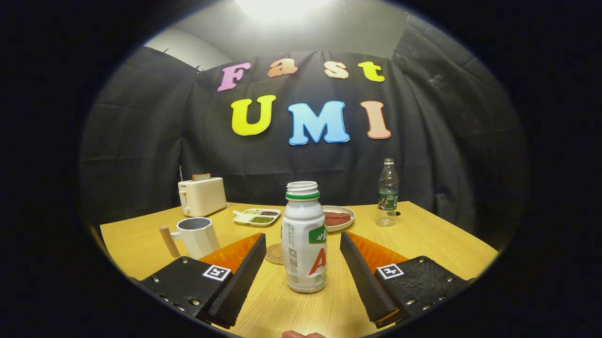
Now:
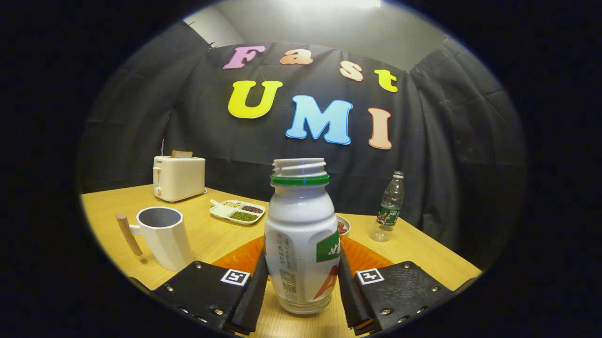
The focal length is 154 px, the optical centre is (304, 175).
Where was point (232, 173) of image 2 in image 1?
[250, 185]
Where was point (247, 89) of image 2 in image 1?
[245, 108]
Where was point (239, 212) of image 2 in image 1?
[258, 217]
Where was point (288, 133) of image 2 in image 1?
[291, 141]
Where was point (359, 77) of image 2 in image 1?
[345, 74]
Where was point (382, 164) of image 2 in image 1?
[385, 153]
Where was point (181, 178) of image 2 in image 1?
[204, 197]
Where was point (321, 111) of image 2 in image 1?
[317, 114]
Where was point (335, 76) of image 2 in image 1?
[322, 78]
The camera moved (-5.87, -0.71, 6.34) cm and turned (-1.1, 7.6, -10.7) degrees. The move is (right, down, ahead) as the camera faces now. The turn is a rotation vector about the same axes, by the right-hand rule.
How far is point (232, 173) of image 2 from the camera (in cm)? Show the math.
Match in image 1: (250, 185)
Lens distortion: small
Without the rotation = (250, 185) rotated by (1.1, -7.6, 10.7) degrees = (225, 170)
Disparity in x = 225 - 232 = -7 px, too small to triangulate
Estimated depth: about 76.5 cm
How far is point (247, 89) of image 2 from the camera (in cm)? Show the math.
Match in image 1: (245, 108)
Lens distortion: too large to triangulate
Estimated depth: about 74.1 cm
